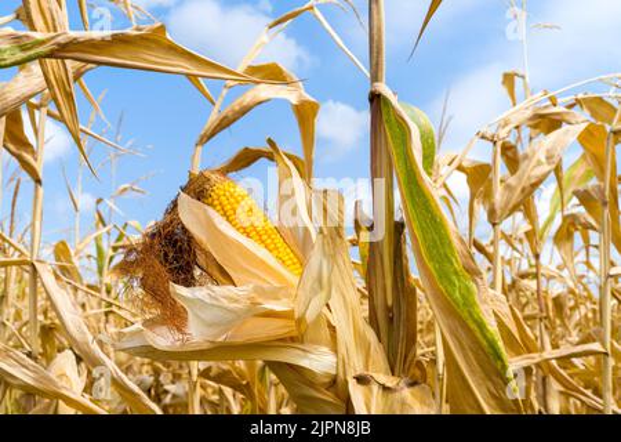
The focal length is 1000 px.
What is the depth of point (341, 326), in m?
0.88
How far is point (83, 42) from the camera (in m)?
0.84
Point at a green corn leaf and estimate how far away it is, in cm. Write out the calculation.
Pixel: (447, 279)
Opposite edges: (381, 86), (494, 412)
Size in pixels = sqrt((494 - 381)^2 + (412 - 86)^2) = 345 px
True size ≈ 28.5 cm
Depth = focal length * true size / size in pixels = 1000 * 28.5 / 345 = 82.6 cm
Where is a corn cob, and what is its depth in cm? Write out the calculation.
Pixel: (247, 218)
Opposite edges: (203, 173), (301, 271)
Size in pixels = sqrt((301 - 203)^2 + (271 - 173)^2) = 139 px
True size ≈ 14.1 cm
Depth = focal length * true size / size in pixels = 1000 * 14.1 / 139 = 101.4 cm
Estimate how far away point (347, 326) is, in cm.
88.0
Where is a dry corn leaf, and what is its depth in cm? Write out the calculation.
Pixel: (221, 351)
Opposite edges: (119, 340), (334, 359)
Size in pixels = sqrt((334 - 119)^2 + (359 - 340)^2) = 216 px
True size ≈ 19.7 cm
Depth = focal length * true size / size in pixels = 1000 * 19.7 / 216 = 91.2 cm
